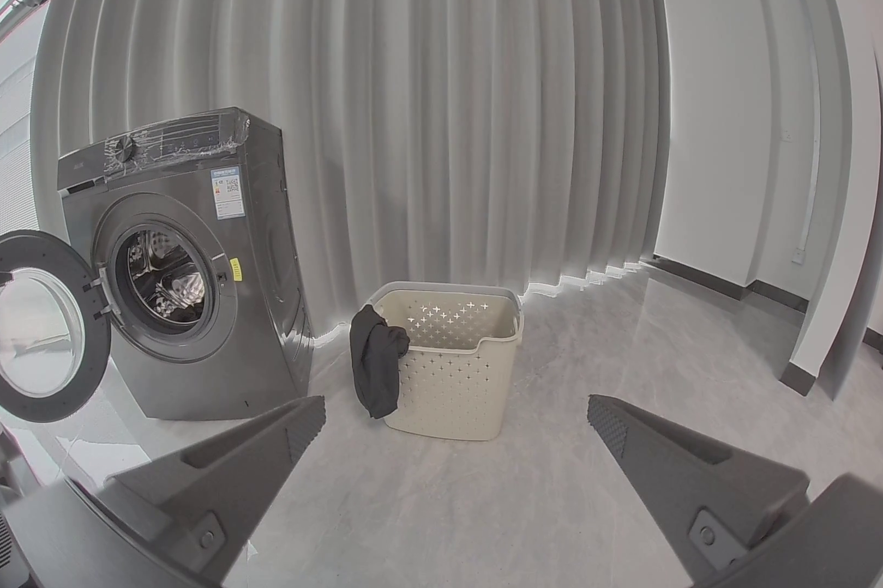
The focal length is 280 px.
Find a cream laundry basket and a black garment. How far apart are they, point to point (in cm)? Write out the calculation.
Cream laundry basket: at (457, 383), depth ≈ 60.2 cm
Black garment: at (377, 363), depth ≈ 54.8 cm
Offset in the image plane ≈ 17.7 cm
Depth offset = 60.2 - 54.8 = 5.4 cm
Straight-line distance = sqrt(offset in the image plane^2 + depth offset^2) = sqrt(17.7^2 + 5.4^2) = 18.5 cm
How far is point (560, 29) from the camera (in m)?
1.09
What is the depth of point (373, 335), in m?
0.56
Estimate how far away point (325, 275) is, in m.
1.09
